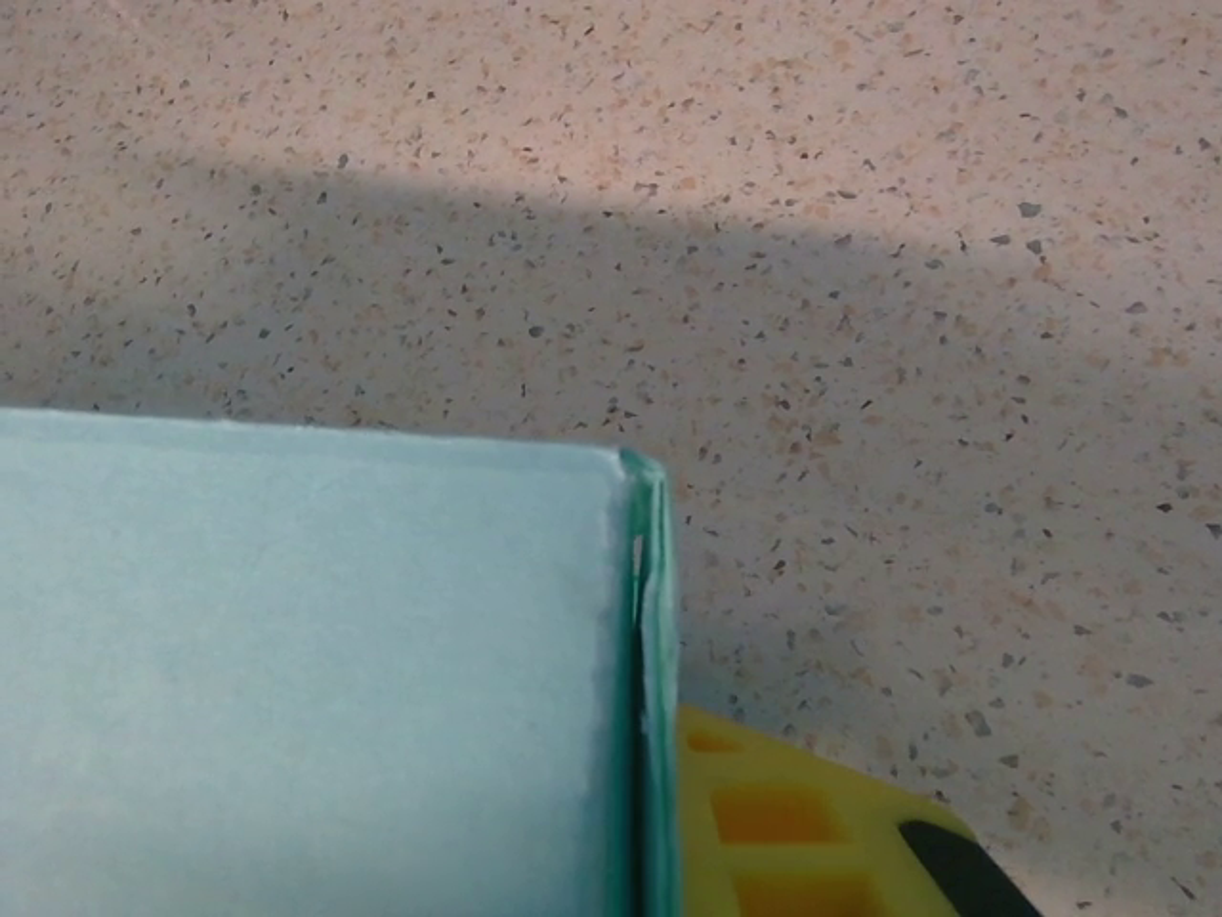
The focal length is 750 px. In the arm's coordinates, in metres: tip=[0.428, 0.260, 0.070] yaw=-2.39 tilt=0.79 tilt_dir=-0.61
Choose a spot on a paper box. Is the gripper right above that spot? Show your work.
Paper box: at (329, 673)
Where the gripper would land: (624, 743)
Gap right in the picture ≈ -0.013 m
Gap up in the picture ≈ 0.007 m
Picture right, in the arm's axes = (cos(yaw), sin(yaw)) = (cos(-2.39), sin(-2.39)) = (-0.731, -0.683)
Picture up, in the arm's axes = (-sin(yaw), cos(yaw)) = (0.683, -0.731)
Move = gap right * picture right + gap up * picture up = -0.013 * (-0.731, -0.683) + 0.007 * (0.683, -0.731) = (0.014, 0.004) m
New position = tip + move = (0.428, 0.260) + (0.014, 0.004) = (0.442, 0.264) m
Distance to move = sqrt(0.014^2 + 0.004^2) = 0.015 m
Lined up (within 0.02 m)? 0.015 < 0.02, so yes
